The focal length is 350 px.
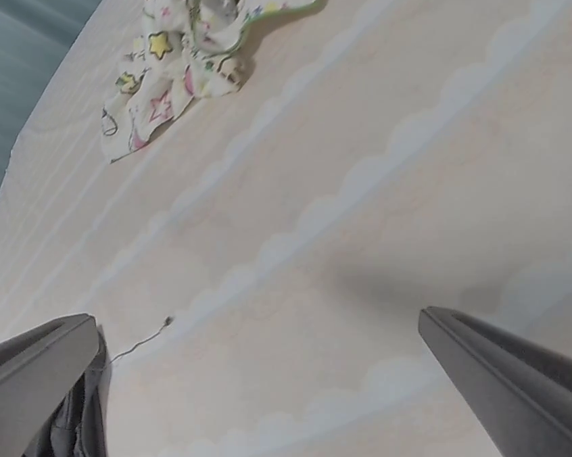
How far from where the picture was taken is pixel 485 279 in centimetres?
11.6

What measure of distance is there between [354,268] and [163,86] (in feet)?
0.717

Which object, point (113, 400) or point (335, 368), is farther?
point (113, 400)

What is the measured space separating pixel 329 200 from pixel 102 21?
36.20 inches

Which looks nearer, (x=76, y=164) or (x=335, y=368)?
(x=335, y=368)

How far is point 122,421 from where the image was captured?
22.8cm

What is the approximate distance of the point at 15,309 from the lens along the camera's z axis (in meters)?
0.494

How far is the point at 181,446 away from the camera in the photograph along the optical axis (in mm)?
186

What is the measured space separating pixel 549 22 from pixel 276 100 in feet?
0.491

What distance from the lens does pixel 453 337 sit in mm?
84

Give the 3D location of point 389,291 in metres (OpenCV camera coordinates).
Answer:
(0.040, 0.025, 0.137)

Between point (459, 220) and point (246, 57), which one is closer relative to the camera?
point (459, 220)

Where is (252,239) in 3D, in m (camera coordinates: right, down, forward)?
(-0.018, 0.006, 0.190)

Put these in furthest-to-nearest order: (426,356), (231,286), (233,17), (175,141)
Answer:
1. (175,141)
2. (233,17)
3. (231,286)
4. (426,356)

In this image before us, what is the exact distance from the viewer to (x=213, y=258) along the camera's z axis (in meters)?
0.207

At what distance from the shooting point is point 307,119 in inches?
7.26

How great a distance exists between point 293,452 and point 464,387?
3.73 inches

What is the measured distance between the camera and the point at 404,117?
14.7cm

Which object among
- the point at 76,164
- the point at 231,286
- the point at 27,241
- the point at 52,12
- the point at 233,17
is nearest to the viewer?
the point at 231,286

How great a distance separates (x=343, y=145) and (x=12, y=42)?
1.820 meters

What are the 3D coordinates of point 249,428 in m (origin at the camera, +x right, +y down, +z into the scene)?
(-0.015, 0.096, 0.162)

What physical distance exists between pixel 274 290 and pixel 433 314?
0.297 feet

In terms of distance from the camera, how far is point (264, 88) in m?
0.215
